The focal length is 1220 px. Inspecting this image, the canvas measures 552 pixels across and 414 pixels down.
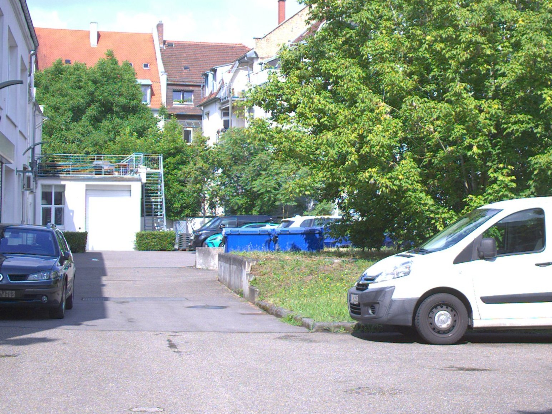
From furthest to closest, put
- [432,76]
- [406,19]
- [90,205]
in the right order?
[90,205] > [406,19] > [432,76]

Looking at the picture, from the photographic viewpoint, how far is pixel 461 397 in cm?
994

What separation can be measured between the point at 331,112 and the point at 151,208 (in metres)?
41.8

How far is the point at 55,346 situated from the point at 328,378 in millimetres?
4504

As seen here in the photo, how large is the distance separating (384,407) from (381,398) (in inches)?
19.8

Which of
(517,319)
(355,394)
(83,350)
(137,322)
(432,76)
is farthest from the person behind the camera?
(432,76)

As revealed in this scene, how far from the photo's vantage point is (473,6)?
77.4ft

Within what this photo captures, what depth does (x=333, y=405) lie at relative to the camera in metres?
9.39

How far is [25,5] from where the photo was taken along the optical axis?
126ft

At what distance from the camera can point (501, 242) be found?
1576 centimetres

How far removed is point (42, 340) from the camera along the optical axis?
1530cm

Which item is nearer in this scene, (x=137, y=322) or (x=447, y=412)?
(x=447, y=412)

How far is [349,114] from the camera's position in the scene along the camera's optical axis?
81.1ft

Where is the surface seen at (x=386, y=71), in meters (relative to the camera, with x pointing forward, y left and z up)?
(24.70, -2.24, 2.73)

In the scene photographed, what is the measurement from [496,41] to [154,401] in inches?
634

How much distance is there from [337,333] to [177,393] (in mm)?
6753

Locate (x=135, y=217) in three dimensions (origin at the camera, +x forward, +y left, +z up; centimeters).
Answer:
(6741, 772, -56)

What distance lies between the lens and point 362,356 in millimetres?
13425

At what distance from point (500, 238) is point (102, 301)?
36.5 feet

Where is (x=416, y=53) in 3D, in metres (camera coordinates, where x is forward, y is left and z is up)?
(27.61, -3.17, 3.45)

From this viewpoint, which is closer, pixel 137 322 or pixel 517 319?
pixel 517 319

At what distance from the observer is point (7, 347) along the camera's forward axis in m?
14.5

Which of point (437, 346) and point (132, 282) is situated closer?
point (437, 346)
